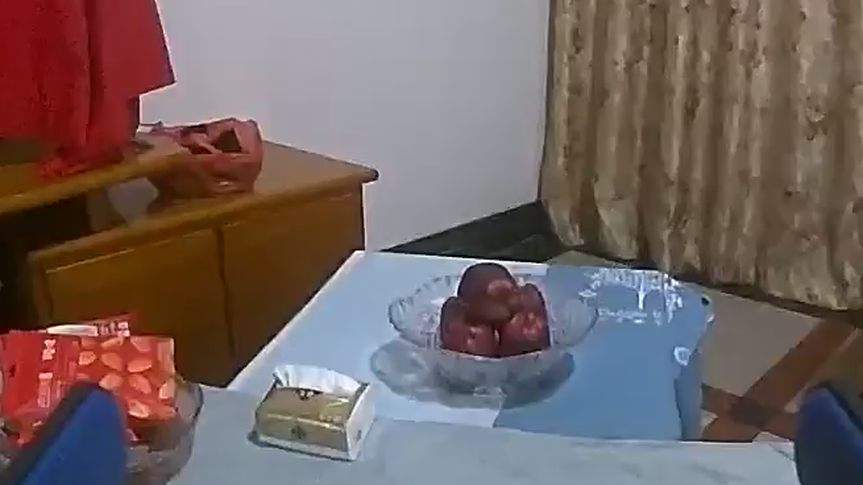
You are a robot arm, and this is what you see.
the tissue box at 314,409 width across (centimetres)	12.6
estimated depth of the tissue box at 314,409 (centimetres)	87.1
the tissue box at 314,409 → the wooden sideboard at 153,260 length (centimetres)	76.1
